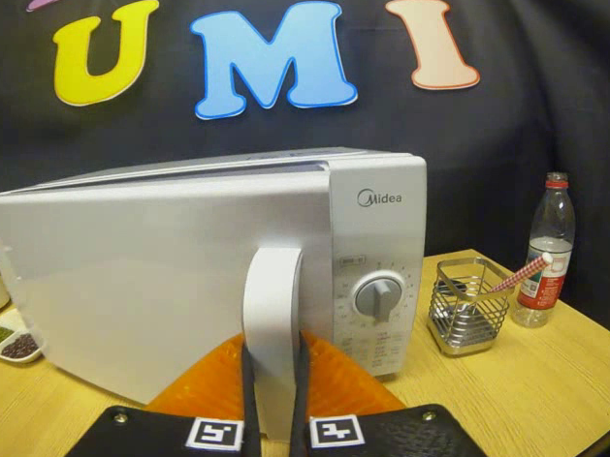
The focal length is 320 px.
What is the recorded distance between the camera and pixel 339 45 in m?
0.561

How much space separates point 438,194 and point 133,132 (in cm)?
64.3

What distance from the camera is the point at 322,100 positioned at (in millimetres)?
581

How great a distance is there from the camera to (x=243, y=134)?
59.6cm

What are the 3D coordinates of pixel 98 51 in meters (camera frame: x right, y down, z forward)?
(-0.485, -0.482, 0.524)

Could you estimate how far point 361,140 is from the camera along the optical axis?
0.589m

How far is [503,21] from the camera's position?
0.506 m

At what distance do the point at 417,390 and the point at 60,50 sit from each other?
1.036 meters

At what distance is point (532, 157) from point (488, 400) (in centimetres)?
57.5

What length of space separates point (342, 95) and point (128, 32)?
54.0 centimetres

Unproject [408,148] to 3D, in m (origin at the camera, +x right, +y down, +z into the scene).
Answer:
(0.203, -0.173, 0.573)

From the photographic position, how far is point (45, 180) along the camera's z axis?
1.865ft

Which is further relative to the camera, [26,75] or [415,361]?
[26,75]

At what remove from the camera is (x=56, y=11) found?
1.531ft

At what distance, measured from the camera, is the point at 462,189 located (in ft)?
1.873

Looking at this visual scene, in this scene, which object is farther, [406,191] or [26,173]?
[26,173]

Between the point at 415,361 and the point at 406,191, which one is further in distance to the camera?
the point at 415,361

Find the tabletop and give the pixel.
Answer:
(548, 392)
